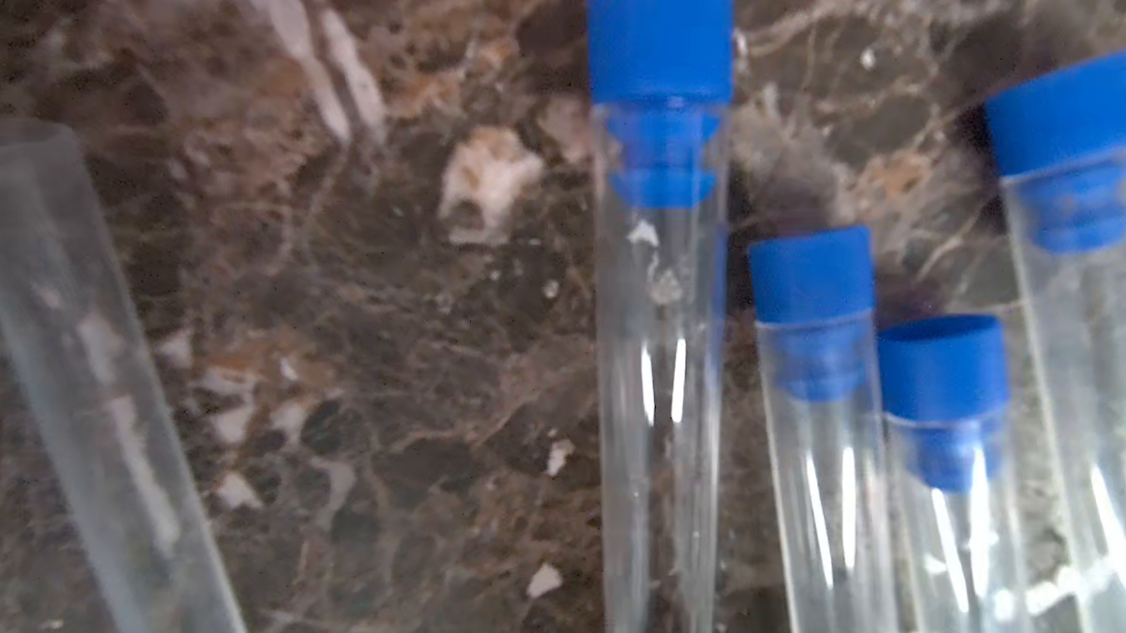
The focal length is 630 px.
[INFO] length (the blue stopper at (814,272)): 2 cm
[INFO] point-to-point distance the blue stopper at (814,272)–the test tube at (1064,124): 3 cm
